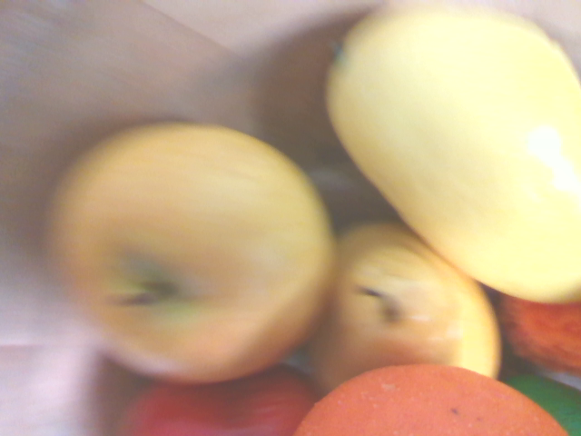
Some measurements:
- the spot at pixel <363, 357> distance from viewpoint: 182 mm
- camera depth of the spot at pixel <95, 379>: 214 mm
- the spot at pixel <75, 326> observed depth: 206 mm
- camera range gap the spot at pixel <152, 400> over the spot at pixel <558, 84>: 37 mm
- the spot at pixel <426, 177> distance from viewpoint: 165 mm
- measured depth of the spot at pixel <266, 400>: 191 mm
